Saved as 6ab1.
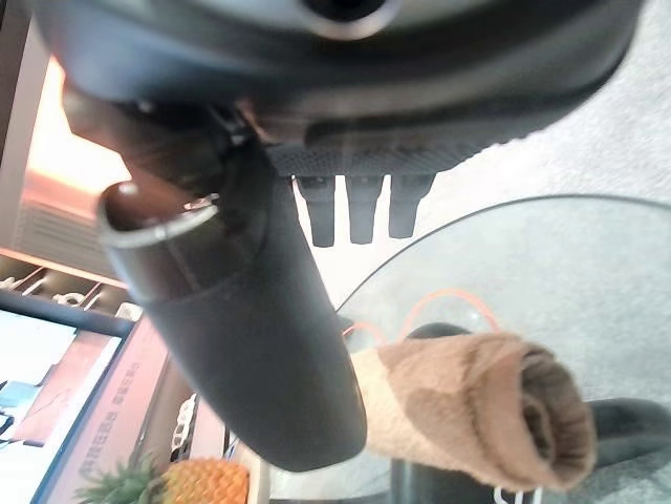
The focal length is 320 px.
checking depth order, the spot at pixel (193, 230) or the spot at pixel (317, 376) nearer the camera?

spot at pixel (193, 230)

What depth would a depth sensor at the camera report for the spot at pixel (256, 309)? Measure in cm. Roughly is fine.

6

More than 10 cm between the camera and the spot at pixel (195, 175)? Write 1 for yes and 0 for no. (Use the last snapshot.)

0

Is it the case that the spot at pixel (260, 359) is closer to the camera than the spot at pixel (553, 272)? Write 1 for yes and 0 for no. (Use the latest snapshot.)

1

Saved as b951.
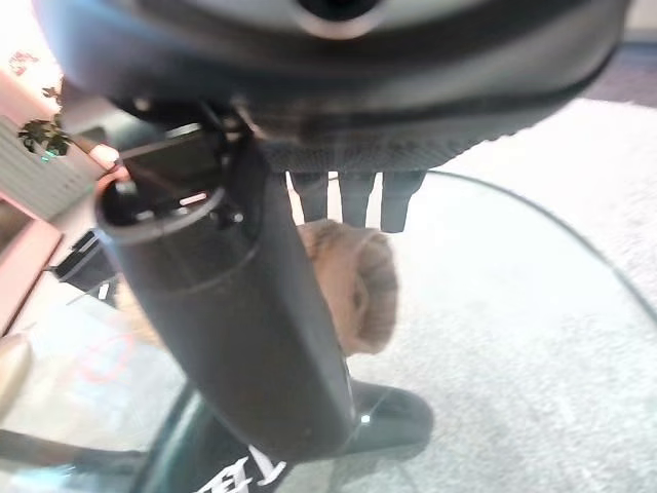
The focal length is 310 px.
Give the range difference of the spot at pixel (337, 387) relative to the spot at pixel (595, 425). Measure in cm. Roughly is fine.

-25

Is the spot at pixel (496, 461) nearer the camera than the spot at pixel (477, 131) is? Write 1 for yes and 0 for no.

0

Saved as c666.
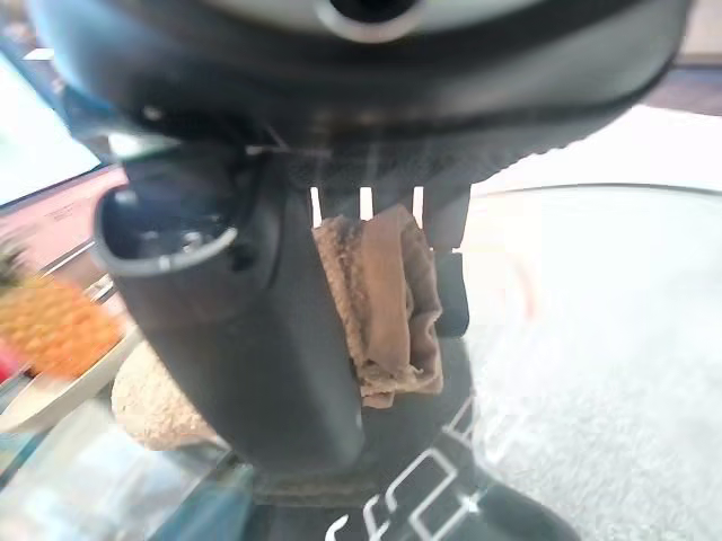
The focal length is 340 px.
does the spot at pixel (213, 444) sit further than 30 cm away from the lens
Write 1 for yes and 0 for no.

0

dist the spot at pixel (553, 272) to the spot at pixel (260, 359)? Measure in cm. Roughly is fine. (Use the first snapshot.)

59

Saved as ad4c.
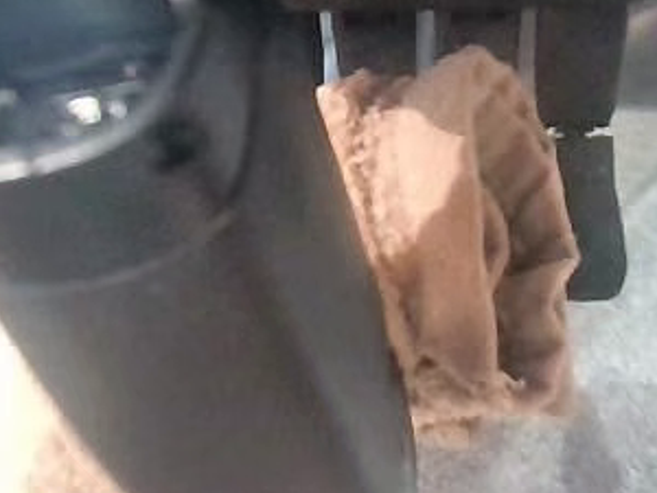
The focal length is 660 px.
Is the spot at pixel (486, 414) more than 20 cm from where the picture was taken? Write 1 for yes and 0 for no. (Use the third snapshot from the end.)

1

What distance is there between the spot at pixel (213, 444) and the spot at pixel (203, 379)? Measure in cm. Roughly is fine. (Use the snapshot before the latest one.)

12

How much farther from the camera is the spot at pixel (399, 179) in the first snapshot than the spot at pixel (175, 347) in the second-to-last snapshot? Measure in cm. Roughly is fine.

4

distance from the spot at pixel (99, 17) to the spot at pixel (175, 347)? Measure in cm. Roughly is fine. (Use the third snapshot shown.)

5

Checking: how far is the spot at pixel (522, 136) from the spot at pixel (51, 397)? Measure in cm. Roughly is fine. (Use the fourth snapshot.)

7

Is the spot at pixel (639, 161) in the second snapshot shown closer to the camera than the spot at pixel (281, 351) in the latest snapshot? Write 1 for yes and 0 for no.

0

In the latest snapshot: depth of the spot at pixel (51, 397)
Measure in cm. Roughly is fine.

7

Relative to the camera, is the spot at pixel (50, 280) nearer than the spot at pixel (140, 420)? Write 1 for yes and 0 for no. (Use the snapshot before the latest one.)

0

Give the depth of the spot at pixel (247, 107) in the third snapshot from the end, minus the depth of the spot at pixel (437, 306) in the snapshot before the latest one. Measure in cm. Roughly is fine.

-5

